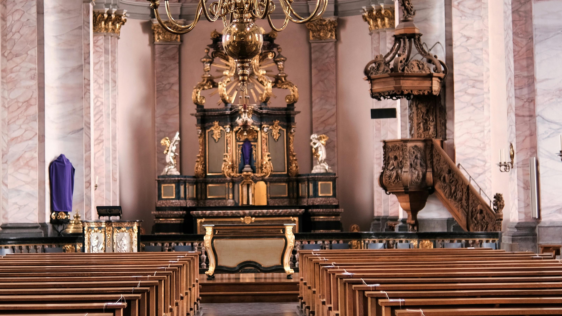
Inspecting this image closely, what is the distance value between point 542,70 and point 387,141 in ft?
14.8

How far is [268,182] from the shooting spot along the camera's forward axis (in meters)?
26.8

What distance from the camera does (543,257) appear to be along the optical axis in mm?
10230

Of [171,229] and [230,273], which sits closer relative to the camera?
[230,273]

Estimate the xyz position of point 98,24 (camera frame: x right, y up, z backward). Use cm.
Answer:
(-416, 305, -2404)

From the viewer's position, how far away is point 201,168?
2682cm

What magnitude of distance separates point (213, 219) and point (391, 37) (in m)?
5.74

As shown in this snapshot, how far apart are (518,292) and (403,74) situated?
12.4 m

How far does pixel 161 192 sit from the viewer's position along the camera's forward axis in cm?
2660

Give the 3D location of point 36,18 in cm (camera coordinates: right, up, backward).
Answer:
(-415, 238, -1790)

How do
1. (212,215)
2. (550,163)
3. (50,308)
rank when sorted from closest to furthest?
1. (50,308)
2. (550,163)
3. (212,215)

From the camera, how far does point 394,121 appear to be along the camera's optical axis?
2244 cm

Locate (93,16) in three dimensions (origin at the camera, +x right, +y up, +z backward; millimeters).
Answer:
(-4261, 3224, -23980)

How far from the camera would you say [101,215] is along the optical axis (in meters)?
19.2

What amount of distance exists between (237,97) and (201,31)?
2.27 metres

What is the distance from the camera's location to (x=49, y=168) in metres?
17.5

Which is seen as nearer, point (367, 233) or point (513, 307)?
point (513, 307)

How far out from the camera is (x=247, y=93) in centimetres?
2674

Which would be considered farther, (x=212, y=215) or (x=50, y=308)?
(x=212, y=215)

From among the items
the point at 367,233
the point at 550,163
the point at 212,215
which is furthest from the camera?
the point at 212,215

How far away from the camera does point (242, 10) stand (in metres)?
14.1

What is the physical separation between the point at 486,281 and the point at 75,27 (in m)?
13.2

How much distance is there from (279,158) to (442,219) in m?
8.51
